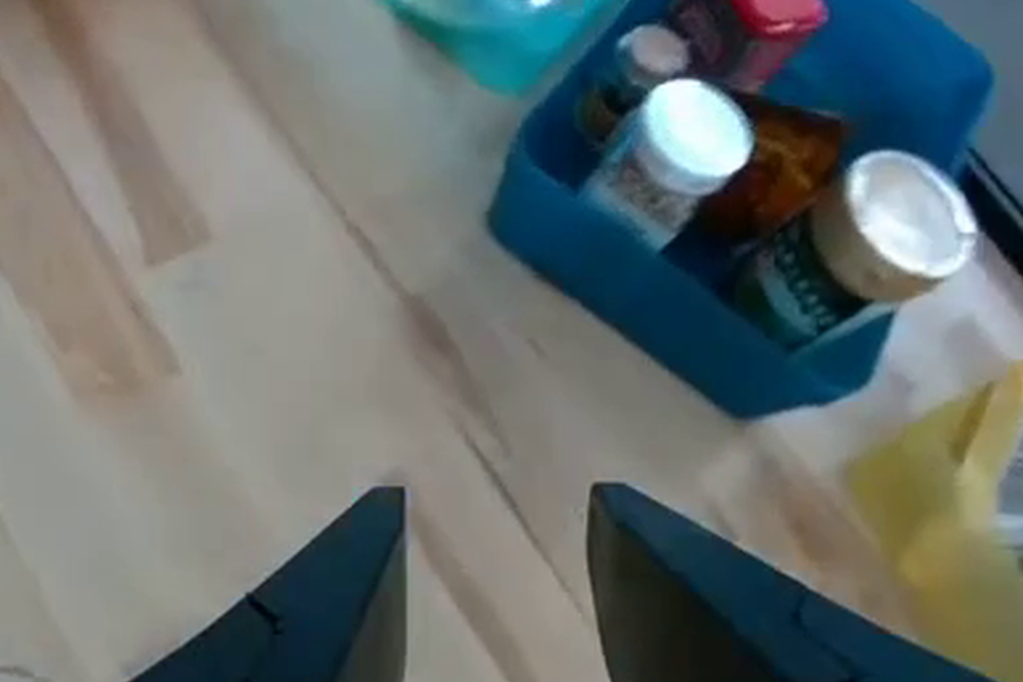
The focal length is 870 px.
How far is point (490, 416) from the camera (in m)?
0.388
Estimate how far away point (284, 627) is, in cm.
6.9
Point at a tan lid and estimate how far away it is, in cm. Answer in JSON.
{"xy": [892, 218], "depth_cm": 33.8}
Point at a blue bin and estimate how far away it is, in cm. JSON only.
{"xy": [886, 70], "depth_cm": 49.3}
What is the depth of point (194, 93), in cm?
40.7
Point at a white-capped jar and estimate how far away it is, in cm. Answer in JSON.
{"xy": [680, 149], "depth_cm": 32.7}
